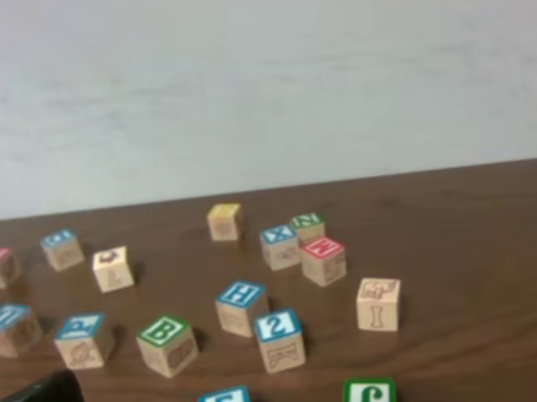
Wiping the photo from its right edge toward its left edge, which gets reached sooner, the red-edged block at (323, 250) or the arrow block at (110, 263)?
the red-edged block
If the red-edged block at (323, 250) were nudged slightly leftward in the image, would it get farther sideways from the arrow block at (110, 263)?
no
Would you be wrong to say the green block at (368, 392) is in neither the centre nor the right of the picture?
yes
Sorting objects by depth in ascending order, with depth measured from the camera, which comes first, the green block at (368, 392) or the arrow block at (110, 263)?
the green block
